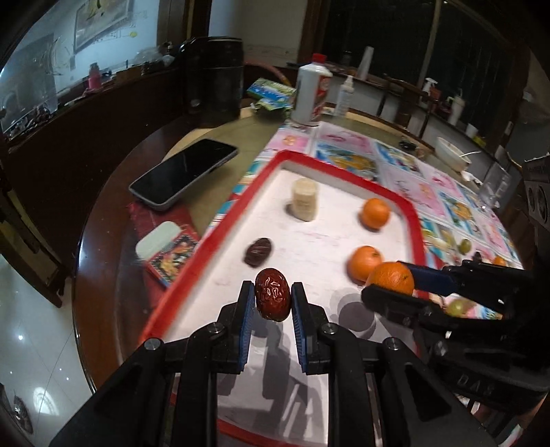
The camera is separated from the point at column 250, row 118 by 17.7 inches.
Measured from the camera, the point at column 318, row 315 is 3.5 inches away.
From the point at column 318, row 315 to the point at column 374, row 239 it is 6.8 inches.
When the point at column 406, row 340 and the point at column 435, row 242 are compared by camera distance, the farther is the point at column 435, row 242.
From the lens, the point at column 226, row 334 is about 3.0 inches away.
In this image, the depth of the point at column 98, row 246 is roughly 8.2 inches.
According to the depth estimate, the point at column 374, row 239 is 9.0 inches from the camera.
